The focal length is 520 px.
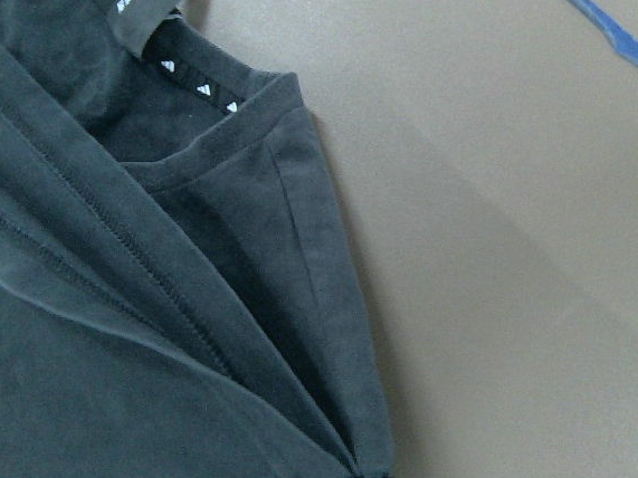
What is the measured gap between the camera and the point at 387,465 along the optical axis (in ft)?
0.568

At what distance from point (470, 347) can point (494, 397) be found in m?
0.021

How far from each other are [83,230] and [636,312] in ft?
0.735

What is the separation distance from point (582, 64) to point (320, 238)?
0.432 ft

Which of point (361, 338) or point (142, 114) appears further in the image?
point (142, 114)

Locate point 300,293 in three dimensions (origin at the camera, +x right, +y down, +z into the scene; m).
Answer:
(-0.008, 0.022, 0.212)

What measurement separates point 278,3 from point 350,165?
83 mm

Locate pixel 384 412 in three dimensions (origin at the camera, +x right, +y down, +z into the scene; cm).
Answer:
(2.3, 6.2, 18.4)

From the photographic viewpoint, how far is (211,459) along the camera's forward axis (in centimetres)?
20.6

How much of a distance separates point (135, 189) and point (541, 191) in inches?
6.57

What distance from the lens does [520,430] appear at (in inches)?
8.19

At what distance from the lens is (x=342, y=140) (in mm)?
227

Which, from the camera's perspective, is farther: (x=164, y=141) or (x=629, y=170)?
(x=164, y=141)

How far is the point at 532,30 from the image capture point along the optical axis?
0.217 metres

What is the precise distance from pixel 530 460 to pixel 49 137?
237mm

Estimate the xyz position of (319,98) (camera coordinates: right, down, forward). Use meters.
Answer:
(0.000, -0.063, 0.229)

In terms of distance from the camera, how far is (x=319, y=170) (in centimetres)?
21.8

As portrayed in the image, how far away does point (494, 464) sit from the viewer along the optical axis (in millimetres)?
209

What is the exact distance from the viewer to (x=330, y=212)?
0.215 m

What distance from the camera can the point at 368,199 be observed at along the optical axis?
22.4 cm
